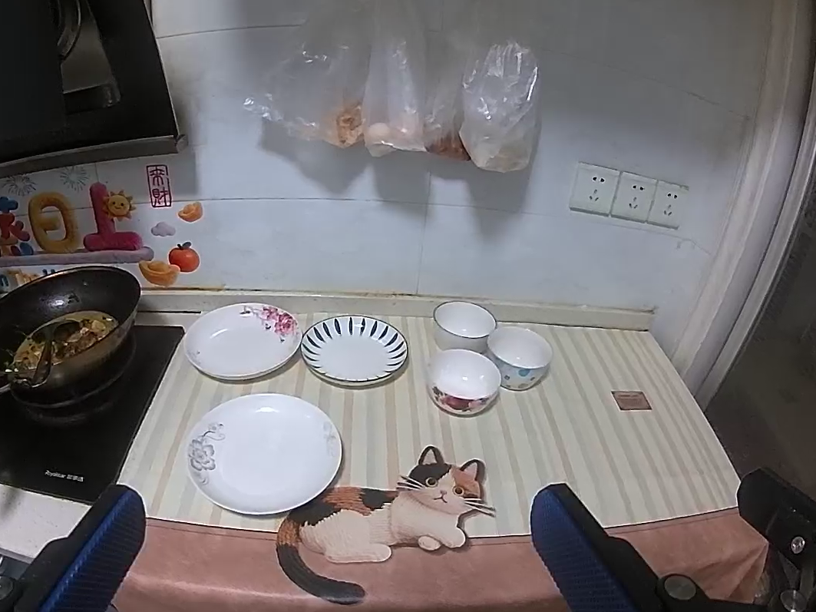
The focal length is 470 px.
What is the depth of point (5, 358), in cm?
64.2
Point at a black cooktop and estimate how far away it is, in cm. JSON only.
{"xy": [27, 435], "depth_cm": 62.2}
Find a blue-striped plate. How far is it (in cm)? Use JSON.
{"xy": [355, 349], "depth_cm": 81.5}
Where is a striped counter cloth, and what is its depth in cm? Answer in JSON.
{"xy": [564, 443], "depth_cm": 64.6}
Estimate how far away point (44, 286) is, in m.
0.74
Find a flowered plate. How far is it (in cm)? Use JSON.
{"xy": [243, 341], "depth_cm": 82.9}
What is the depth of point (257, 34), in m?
0.58
